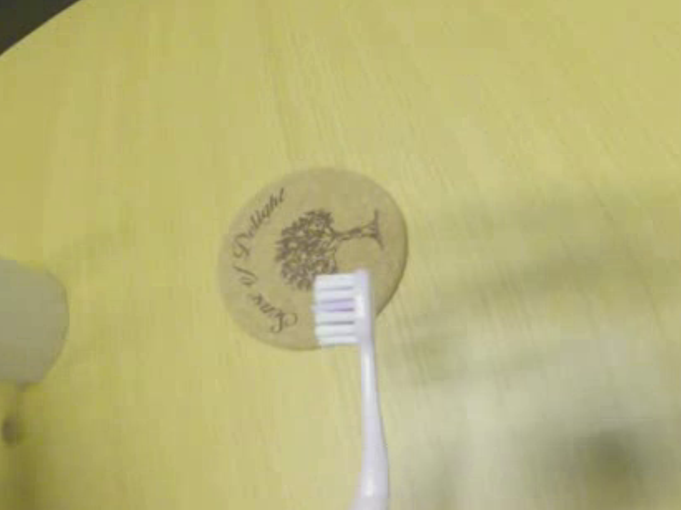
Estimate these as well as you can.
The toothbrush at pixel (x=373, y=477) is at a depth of 12.9 centimeters.
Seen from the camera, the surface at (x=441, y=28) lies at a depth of 30.8 centimeters.
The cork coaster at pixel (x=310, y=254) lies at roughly 25.8 centimeters from the camera.
